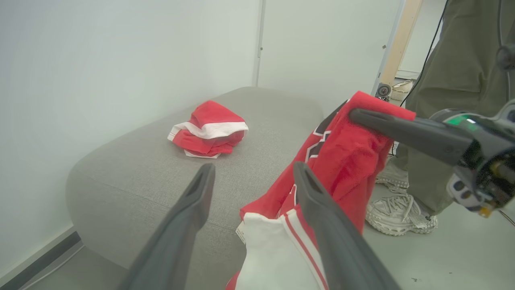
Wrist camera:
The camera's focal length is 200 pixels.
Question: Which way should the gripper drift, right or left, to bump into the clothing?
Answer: right

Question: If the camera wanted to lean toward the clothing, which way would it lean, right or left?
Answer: right

